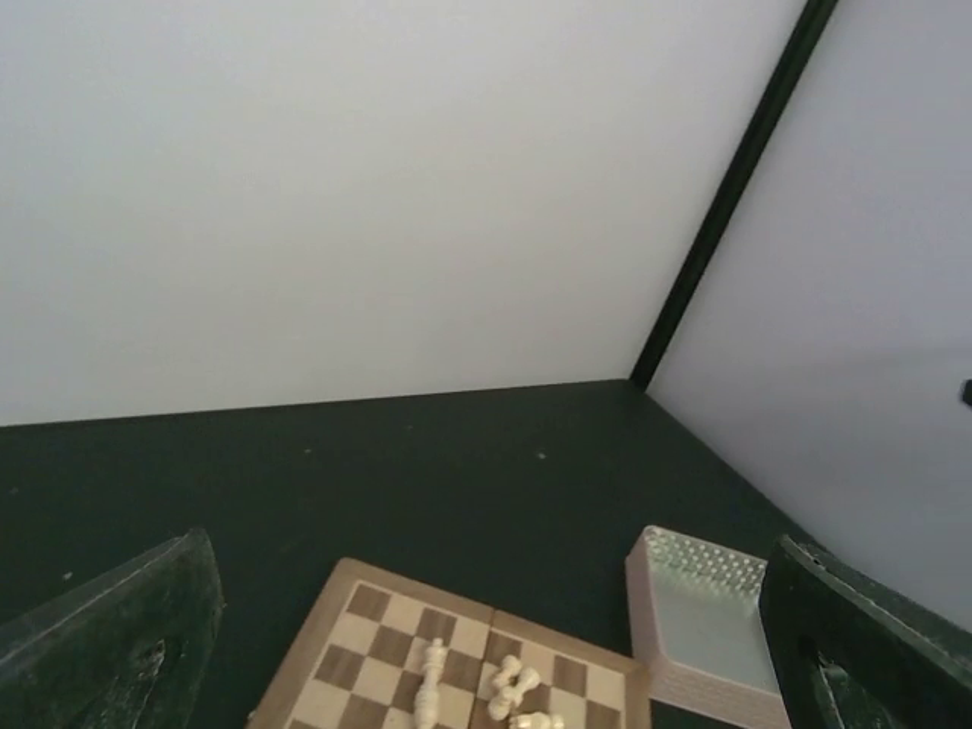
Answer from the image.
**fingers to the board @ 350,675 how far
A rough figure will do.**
The board @ 350,675 is 0.41 m away.

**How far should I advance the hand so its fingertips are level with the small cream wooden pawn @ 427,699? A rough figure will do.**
Looks like 0.21 m.

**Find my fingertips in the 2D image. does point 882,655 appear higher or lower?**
Point 882,655 is lower in the 2D image.

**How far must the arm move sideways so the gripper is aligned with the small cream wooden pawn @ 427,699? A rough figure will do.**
Approximately 0.05 m left.

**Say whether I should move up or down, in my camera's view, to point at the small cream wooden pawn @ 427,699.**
It has to go down to point at the small cream wooden pawn @ 427,699.

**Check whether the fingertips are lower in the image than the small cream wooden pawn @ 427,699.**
No.

